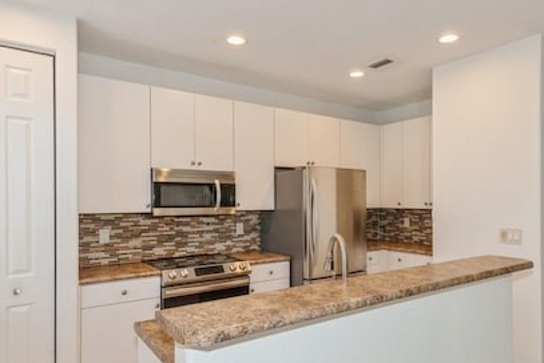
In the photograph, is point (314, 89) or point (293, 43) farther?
point (314, 89)

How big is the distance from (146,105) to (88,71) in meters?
0.60

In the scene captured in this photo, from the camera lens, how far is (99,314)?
2851 millimetres

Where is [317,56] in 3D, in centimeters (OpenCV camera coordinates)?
(39, -103, 332)

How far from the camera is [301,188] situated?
144 inches

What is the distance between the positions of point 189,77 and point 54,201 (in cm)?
181

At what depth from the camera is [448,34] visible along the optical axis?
277 centimetres

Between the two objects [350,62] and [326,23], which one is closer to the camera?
[326,23]

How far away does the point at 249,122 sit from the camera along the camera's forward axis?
12.6ft

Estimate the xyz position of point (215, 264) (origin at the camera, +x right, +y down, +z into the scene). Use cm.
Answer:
(-45, 69, 335)

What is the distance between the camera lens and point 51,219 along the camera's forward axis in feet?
8.58

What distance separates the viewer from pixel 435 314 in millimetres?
1720

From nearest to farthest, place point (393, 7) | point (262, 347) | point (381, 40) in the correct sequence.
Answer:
point (262, 347) < point (393, 7) < point (381, 40)

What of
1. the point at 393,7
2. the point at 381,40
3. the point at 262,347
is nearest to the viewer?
the point at 262,347

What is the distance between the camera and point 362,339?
1465 millimetres

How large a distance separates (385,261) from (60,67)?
3.49 meters

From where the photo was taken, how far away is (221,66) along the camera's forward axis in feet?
12.0

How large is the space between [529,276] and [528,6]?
1.87 meters

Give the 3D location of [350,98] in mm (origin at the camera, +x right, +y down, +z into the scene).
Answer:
(940, -974, 4668)

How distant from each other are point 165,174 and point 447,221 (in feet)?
7.93

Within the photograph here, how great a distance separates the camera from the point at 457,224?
10.8ft

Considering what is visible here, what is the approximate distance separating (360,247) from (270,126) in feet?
4.88

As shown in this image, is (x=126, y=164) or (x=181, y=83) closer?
(x=126, y=164)
